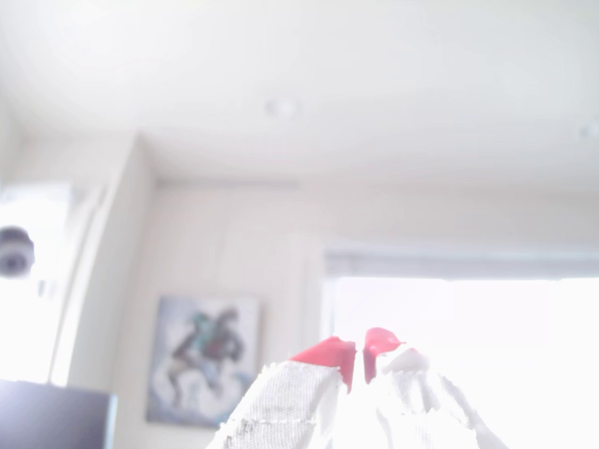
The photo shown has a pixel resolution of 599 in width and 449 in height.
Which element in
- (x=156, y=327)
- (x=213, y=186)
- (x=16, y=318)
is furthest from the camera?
(x=213, y=186)

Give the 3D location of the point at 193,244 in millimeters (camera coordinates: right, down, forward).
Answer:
(-458, 84, 2190)

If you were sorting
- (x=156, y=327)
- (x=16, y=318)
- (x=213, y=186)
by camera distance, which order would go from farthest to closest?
(x=213, y=186), (x=156, y=327), (x=16, y=318)

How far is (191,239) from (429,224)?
3.377ft

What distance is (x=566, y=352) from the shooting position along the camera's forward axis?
190.0cm

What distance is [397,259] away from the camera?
2.101 metres

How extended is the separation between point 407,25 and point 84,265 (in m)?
1.416

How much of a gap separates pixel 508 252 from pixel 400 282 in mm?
495

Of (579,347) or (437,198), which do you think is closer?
(579,347)

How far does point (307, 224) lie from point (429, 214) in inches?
20.95

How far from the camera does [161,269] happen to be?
213.3cm

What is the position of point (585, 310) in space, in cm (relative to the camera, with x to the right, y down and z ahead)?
(130.6, 38.9, 199.4)

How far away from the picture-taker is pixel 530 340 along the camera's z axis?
194.5 cm

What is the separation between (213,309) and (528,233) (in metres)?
1.409

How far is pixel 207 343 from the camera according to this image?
194.0cm

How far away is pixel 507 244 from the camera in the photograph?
82.42 inches

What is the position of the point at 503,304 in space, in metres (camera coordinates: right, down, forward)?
(0.873, 0.343, 2.047)

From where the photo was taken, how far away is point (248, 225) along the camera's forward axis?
87.60 inches

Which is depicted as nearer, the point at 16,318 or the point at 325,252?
the point at 16,318

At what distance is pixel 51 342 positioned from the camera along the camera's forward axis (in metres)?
1.600

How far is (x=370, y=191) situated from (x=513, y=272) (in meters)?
0.743

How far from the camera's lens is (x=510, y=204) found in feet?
7.238
